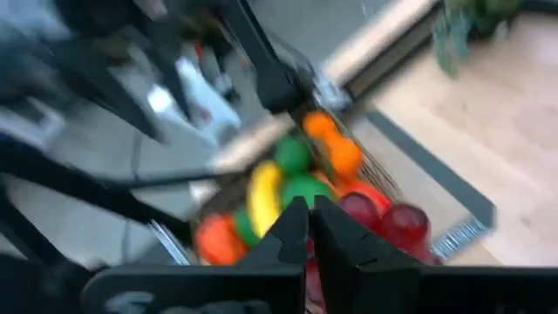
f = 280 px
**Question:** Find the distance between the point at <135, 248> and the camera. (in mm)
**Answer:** It's roughly 2350mm from the lens.

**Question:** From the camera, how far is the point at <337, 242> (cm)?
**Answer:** Approximately 6.9cm.

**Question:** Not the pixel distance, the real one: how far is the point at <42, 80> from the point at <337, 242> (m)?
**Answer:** 0.225m

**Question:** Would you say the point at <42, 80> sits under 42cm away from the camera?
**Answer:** Yes

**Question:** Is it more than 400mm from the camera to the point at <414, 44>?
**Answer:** Yes

